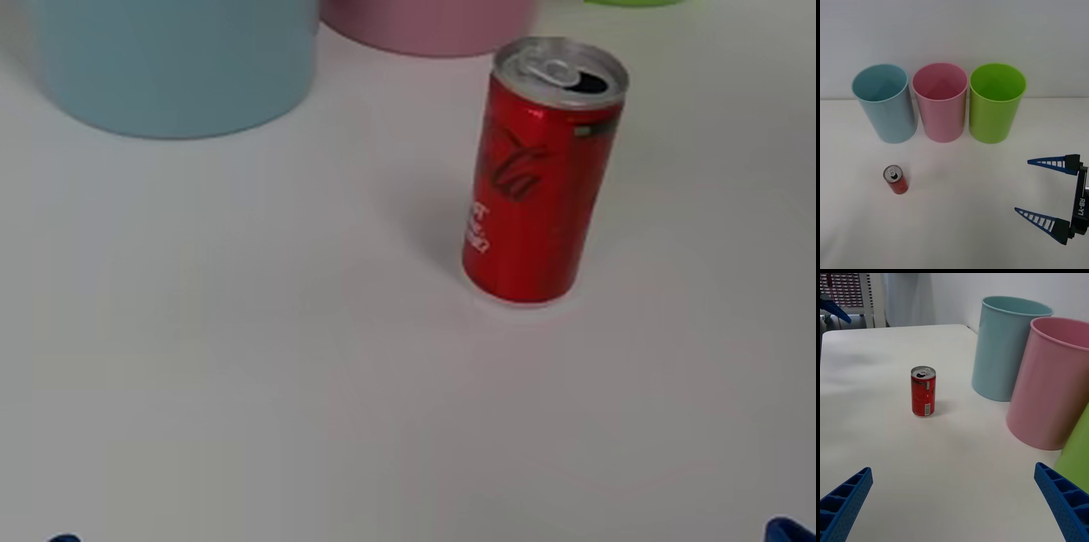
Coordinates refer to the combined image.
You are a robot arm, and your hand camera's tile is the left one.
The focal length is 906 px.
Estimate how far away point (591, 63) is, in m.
0.354
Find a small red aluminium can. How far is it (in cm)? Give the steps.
Location: (539, 170)
Edges: (507, 302), (567, 41)
Apparent span = √((567 − 507)² + (302 − 41)²) = 268 px
True span ≈ 11.1 cm
Distance from the camera = focal length × true span / apparent span = 906 × 11.1 / 268 = 37.5 cm
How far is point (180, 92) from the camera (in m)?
0.449
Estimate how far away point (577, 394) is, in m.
0.358
